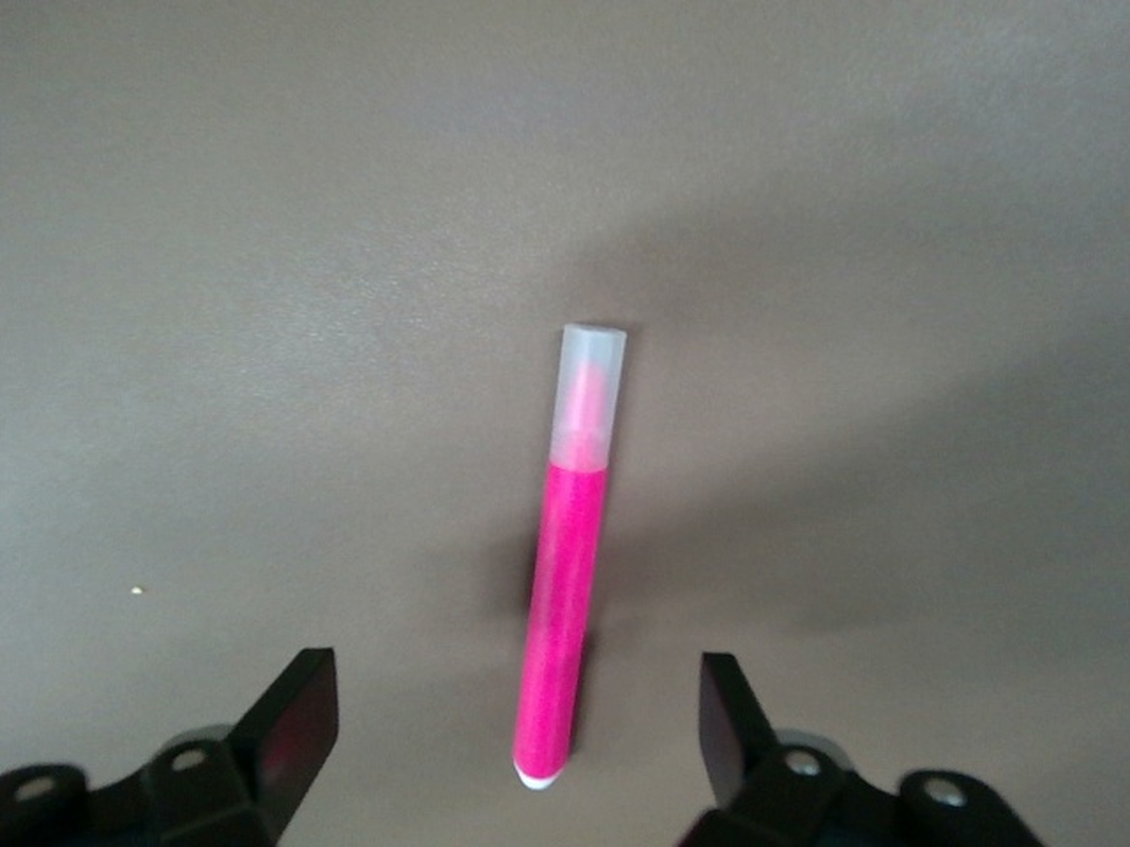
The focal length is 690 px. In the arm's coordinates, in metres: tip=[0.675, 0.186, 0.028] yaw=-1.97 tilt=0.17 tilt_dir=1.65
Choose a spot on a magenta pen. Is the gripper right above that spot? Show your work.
Magenta pen: pixel (569, 583)
Going straight down, the gripper lands at: (540, 633)
Gap right in the picture ≈ 0.009 m
Gap up in the picture ≈ 0.016 m
Picture right, in the arm's axes = (cos(yaw), sin(yaw)) = (cos(-1.97), sin(-1.97)) = (-0.389, -0.921)
Picture up, in the arm's axes = (-sin(yaw), cos(yaw)) = (0.921, -0.389)
Move = gap right × picture right + gap up × picture up = 0.009 × (-0.389, -0.921) + 0.016 × (0.921, -0.389) = (0.011, -0.015) m
Goal = tip + move = (0.675, 0.186) + (0.011, -0.015) = (0.686, 0.171) m
Length of the move = √(0.011² + (-0.015)²) = 0.019 m
Lined up (within 0.02 m)? 0.019 < 0.02, so yes
